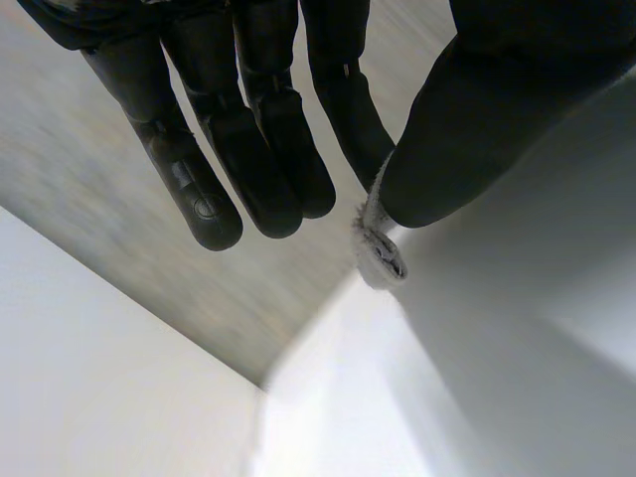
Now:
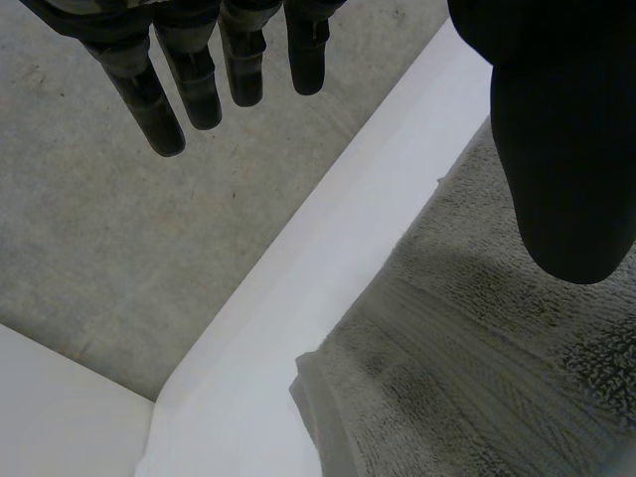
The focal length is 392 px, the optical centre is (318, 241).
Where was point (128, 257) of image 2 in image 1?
[244, 234]
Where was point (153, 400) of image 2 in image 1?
[257, 385]
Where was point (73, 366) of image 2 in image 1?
[185, 341]
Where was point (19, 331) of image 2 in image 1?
[139, 301]
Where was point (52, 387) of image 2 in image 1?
[167, 359]
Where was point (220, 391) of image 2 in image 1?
[349, 385]
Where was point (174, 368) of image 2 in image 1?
[281, 354]
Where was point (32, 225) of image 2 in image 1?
[156, 195]
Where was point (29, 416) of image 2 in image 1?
[149, 386]
